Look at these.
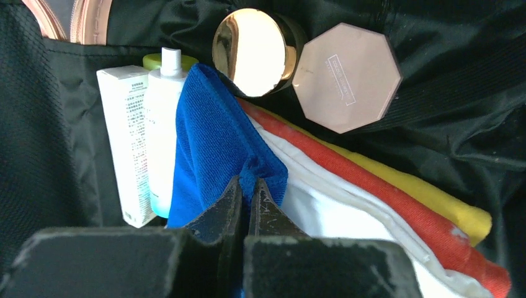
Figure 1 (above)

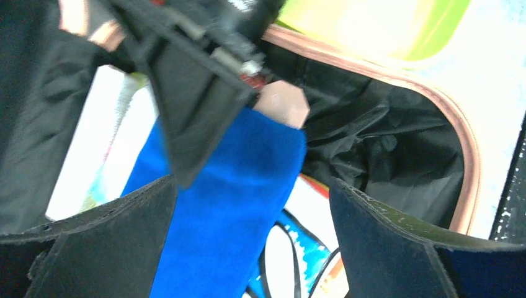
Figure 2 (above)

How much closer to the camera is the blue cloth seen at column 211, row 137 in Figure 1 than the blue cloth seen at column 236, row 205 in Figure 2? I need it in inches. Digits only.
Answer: 3.3
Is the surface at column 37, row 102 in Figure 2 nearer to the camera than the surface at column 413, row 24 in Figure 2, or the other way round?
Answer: surface at column 37, row 102 in Figure 2
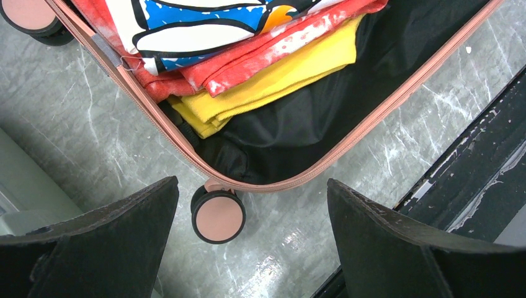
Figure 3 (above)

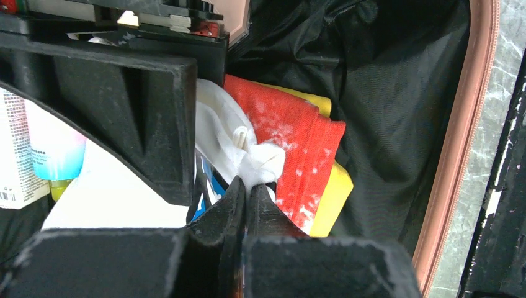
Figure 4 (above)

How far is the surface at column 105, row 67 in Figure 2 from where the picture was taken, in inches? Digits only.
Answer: 10.5
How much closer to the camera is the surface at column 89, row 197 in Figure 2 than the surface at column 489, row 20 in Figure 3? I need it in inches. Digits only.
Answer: 4.0
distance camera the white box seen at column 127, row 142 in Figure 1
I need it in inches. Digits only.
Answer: 9.2
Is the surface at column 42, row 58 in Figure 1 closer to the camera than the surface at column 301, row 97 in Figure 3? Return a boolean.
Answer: true
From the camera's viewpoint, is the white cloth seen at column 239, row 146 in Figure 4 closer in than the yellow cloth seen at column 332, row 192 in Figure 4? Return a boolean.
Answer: true
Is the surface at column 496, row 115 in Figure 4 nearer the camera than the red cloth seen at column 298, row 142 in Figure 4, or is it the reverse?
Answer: red cloth seen at column 298, row 142 in Figure 4
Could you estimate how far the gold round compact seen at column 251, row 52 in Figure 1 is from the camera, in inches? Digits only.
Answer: 6.8
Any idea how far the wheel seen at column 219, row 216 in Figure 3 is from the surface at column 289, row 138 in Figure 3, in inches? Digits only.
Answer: 4.4
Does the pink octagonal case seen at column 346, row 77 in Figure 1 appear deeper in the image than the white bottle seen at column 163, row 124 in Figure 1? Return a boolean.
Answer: false
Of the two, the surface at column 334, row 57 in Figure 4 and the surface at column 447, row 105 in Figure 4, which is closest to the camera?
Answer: surface at column 447, row 105 in Figure 4
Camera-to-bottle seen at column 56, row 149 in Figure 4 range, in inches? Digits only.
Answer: 9.2
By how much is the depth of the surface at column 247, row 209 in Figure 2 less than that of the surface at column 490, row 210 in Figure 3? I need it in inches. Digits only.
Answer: 3.7
